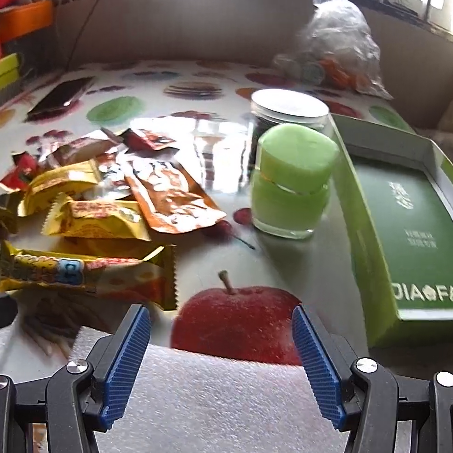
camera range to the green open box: 9 inches
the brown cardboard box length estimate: brown cardboard box not found
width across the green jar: 2 inches
